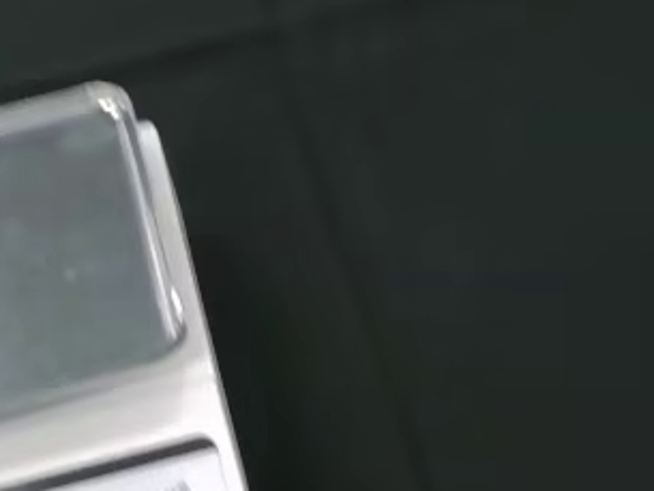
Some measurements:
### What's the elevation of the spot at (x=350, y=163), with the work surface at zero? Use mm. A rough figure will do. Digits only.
0

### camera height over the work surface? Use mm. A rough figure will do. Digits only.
396

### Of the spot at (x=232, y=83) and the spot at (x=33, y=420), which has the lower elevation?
spot at (x=232, y=83)

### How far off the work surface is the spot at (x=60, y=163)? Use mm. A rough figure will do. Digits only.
69

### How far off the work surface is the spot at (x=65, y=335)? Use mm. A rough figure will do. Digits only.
66

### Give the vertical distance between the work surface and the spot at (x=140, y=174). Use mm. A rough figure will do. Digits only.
71

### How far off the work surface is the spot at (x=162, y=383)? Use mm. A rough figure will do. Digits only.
54

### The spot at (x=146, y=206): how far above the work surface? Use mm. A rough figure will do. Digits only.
70

